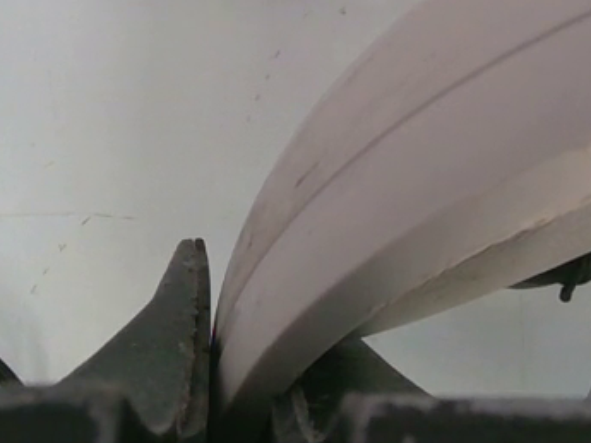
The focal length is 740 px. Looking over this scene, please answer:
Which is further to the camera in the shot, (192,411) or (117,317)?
(117,317)

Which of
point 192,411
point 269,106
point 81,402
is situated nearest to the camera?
point 81,402

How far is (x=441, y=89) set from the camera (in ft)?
0.25

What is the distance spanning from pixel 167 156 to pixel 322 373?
357 mm

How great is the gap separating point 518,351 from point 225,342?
46.7cm

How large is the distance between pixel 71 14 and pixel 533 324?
0.37 meters

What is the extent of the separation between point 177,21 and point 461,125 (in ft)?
1.28

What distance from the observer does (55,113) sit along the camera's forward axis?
404mm

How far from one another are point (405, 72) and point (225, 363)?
40 millimetres

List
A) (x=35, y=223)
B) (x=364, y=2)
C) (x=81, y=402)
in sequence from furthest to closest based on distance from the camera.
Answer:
(x=364, y=2) > (x=35, y=223) > (x=81, y=402)

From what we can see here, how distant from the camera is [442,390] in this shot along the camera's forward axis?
1.629ft

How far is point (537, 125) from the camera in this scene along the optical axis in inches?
2.58

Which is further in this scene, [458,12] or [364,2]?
[364,2]

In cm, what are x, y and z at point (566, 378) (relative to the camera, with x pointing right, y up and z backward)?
(19.1, -11.1, -54.0)

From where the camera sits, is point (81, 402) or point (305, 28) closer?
point (81, 402)

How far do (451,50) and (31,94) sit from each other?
14.32 inches

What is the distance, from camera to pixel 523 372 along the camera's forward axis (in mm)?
525

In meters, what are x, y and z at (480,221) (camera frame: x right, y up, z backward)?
(0.017, 0.000, -0.068)

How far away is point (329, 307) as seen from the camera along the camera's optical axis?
0.08 meters

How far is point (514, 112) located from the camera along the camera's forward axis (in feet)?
0.22

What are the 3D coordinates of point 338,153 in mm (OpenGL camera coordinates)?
(5, 8, -84)

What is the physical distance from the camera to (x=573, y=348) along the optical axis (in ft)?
1.78

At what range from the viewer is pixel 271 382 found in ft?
0.27
